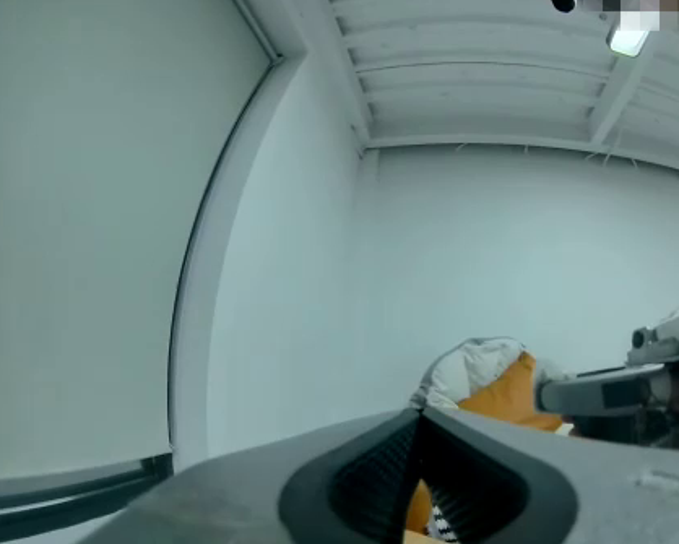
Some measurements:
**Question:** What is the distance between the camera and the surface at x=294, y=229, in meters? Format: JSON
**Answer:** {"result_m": 1.233}

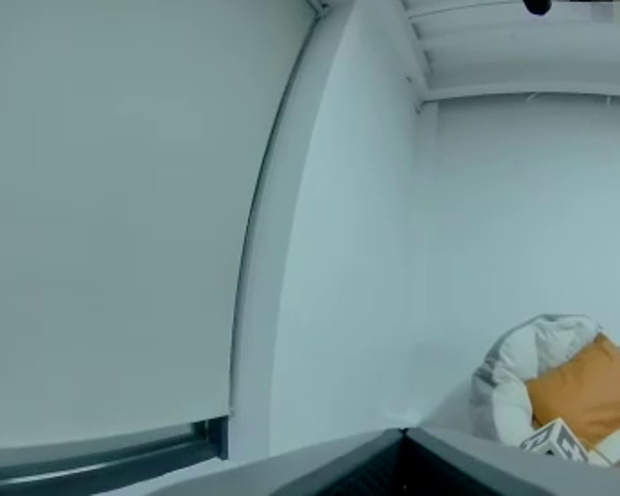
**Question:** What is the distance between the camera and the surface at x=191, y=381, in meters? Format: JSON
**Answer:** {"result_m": 0.838}

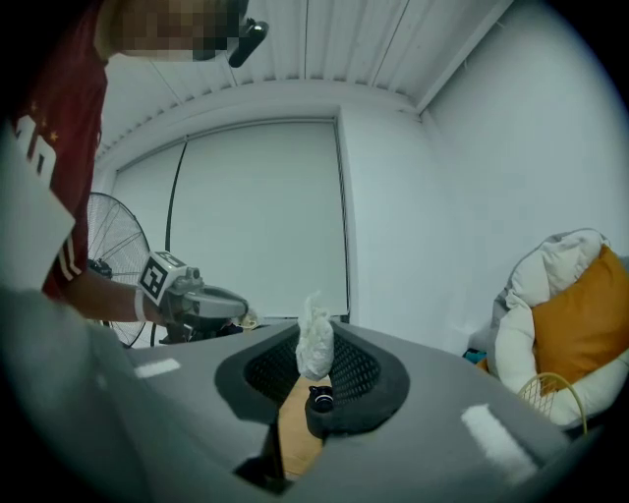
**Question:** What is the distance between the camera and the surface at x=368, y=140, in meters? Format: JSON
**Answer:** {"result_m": 1.074}

